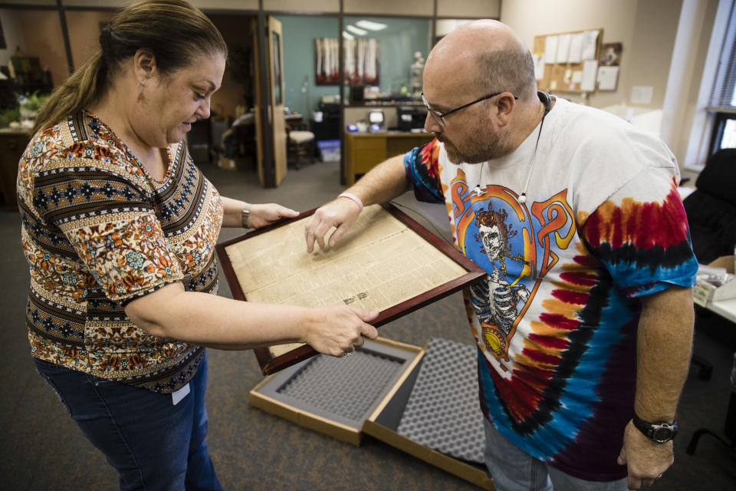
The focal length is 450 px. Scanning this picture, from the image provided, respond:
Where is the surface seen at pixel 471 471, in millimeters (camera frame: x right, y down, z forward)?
(396, 867, 1715)

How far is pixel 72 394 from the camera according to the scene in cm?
99

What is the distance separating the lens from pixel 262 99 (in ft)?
19.7

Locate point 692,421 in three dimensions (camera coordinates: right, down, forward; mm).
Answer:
(1536, 832, 2111)

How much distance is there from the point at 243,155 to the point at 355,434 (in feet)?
22.0

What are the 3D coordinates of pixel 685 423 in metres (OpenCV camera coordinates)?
(1.49, 0.83, 2.09)

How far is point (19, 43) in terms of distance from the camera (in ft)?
19.9

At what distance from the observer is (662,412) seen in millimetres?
870

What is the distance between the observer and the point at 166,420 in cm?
106

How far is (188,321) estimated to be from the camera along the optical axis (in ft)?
2.54

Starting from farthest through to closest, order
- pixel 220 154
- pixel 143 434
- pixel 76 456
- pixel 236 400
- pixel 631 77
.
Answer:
1. pixel 220 154
2. pixel 631 77
3. pixel 236 400
4. pixel 76 456
5. pixel 143 434

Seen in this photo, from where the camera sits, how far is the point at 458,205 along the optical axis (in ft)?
3.67

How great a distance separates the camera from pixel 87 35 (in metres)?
6.67

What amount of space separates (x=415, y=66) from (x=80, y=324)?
714 centimetres

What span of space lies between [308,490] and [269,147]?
16.7 feet

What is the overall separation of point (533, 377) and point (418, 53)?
7551 mm

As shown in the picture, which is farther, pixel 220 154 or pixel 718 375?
pixel 220 154

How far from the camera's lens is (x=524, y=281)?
96 cm

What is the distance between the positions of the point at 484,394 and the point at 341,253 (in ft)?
1.84

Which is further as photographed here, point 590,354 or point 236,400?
point 236,400

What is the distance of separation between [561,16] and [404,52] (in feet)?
12.1

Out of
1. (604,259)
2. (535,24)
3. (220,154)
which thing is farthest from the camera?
(220,154)

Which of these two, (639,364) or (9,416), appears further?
(9,416)
